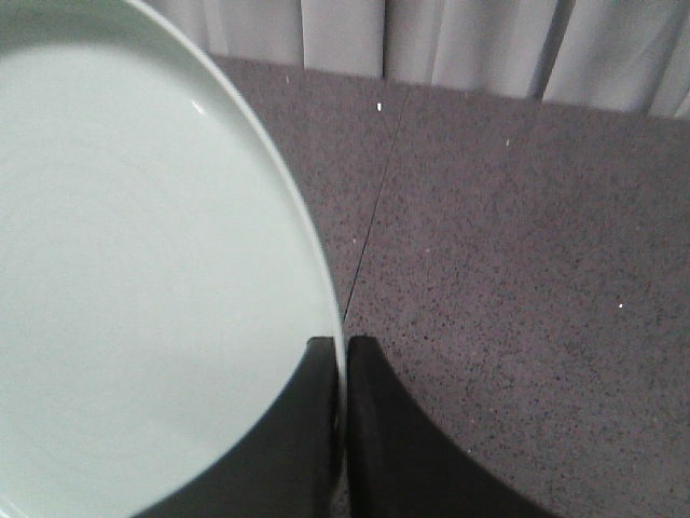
camera depth of point (651, 253) - 17 inches
camera depth of point (240, 312) - 5 inches
camera depth of point (83, 165) - 6 inches
camera depth of point (104, 437) - 6 inches
